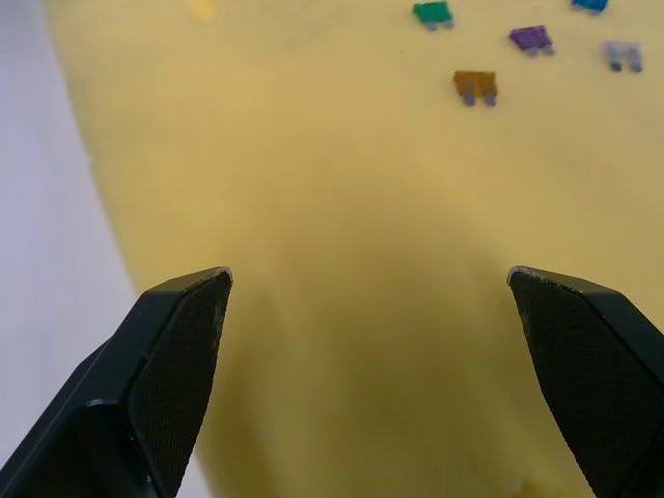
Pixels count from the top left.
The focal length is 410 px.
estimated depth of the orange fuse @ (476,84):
19 centimeters
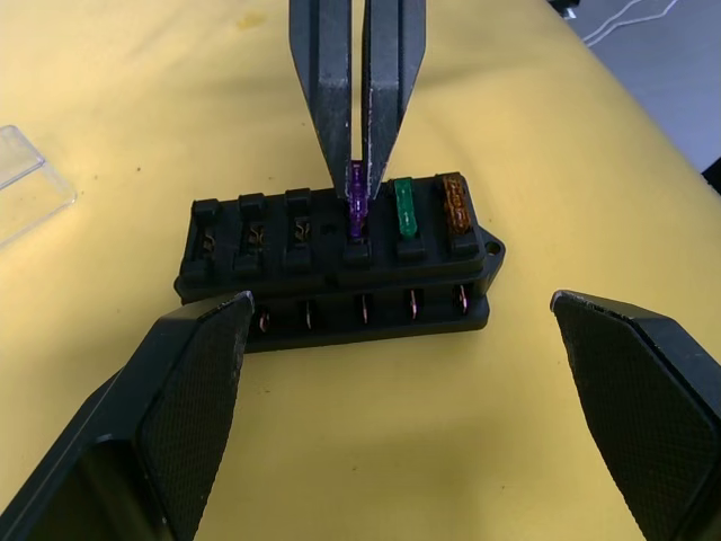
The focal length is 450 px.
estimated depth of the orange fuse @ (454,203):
14 centimeters
